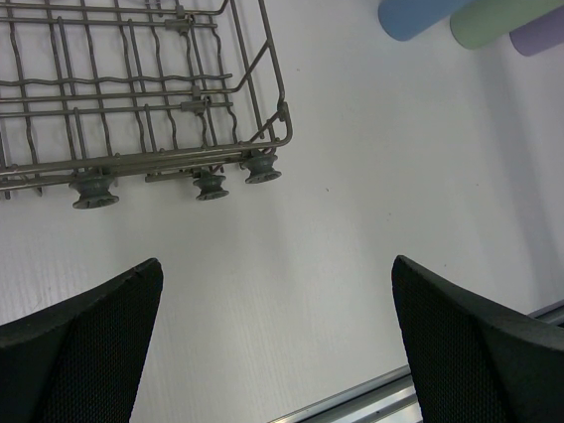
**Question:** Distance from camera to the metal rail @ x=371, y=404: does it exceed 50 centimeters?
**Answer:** no

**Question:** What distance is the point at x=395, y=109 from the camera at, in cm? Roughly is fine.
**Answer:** 48 centimeters

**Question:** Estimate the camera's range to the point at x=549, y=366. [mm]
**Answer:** 63 millimeters

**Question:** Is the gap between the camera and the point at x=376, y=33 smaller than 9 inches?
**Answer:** no

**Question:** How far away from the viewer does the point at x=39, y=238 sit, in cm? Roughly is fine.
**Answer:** 31 centimeters

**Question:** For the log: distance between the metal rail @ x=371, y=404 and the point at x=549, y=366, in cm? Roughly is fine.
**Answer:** 38 centimeters

